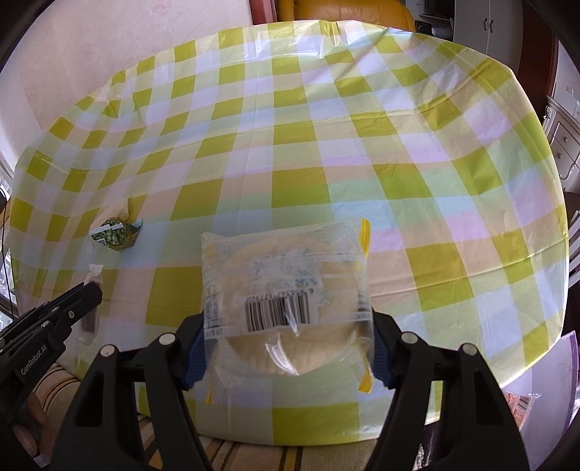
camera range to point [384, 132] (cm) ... 25.7
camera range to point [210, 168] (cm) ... 26.0
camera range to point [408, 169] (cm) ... 22.2
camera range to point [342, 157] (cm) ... 24.3
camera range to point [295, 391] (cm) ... 12.2
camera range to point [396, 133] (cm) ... 25.2
